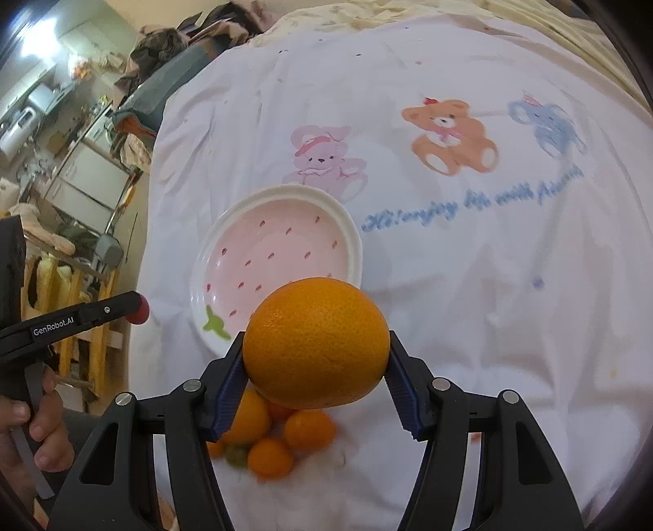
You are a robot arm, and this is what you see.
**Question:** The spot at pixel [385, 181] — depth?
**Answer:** 25.3cm.

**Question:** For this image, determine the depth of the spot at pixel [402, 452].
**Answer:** 15.1cm.

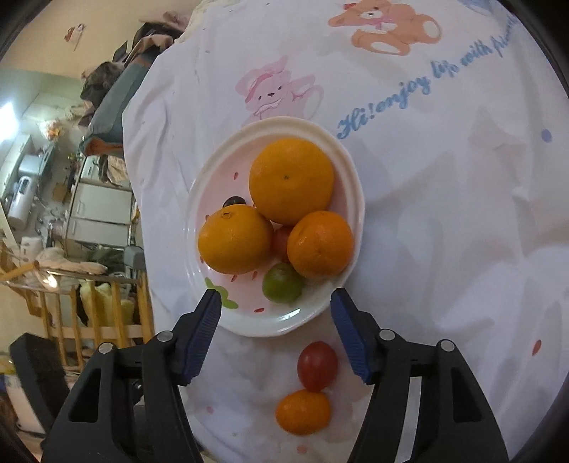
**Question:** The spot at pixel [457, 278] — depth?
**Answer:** 9.2cm.

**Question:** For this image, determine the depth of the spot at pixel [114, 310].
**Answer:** 120.9cm.

